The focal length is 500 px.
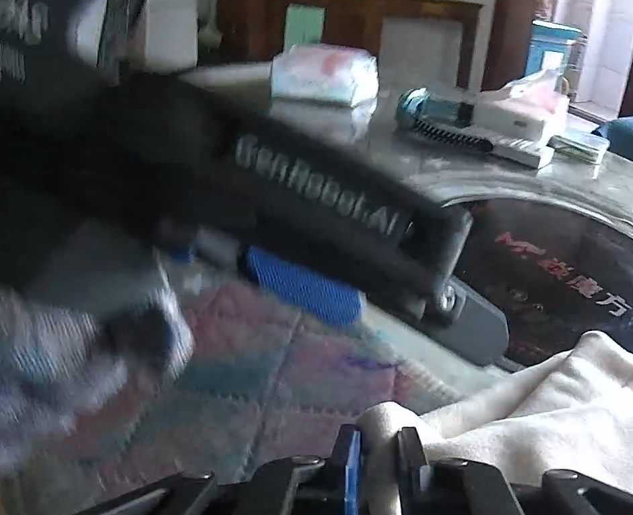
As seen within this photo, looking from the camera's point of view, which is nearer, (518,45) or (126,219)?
(126,219)

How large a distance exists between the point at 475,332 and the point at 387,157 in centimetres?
35.1

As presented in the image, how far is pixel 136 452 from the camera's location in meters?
0.187

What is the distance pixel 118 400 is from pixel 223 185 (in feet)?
0.507

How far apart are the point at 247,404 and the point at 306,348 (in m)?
0.045

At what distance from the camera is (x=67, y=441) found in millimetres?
189

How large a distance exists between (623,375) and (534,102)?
0.411 meters

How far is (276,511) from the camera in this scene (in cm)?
7.1

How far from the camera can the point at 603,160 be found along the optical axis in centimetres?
53.1

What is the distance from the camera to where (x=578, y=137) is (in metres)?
0.544

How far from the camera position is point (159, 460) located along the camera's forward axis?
185 mm

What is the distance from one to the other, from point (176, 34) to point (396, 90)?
141.69 inches

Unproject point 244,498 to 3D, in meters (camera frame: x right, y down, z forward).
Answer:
(-0.013, 0.040, 0.077)

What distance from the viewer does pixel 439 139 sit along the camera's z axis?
517 millimetres

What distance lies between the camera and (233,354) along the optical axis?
0.786 feet

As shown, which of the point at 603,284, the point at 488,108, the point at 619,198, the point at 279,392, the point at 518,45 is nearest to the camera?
the point at 279,392

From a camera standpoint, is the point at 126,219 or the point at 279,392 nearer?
the point at 126,219

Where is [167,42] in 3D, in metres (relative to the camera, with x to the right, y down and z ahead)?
(-1.240, -1.757, 3.680)

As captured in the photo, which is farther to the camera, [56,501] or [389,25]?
[389,25]

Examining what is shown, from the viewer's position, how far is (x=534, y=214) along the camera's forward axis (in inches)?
15.37

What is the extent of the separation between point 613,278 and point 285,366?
245mm

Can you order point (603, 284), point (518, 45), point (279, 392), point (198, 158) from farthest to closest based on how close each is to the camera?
point (518, 45) → point (603, 284) → point (279, 392) → point (198, 158)

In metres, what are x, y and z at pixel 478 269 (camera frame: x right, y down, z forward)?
(0.106, 0.007, 0.316)
